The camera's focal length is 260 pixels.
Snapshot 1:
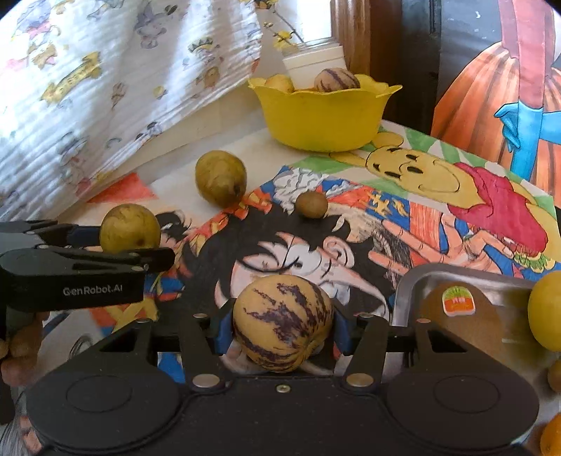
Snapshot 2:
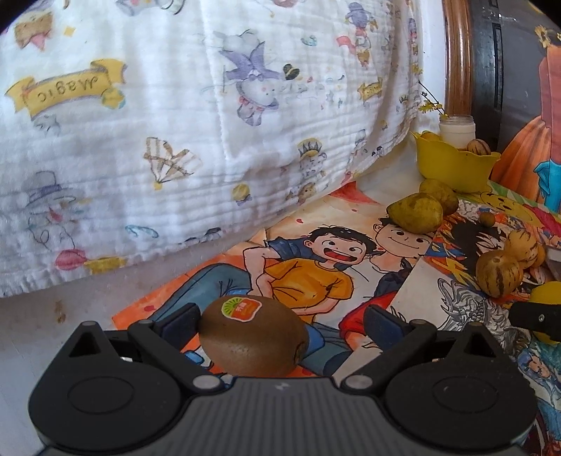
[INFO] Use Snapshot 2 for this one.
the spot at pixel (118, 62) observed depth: 9.5 centimetres
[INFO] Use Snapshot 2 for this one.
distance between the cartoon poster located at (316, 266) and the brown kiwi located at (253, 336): 12.7 centimetres
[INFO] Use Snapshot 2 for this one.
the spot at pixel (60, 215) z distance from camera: 10.8 centimetres
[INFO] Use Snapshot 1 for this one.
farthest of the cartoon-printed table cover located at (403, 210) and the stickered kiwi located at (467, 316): the cartoon-printed table cover
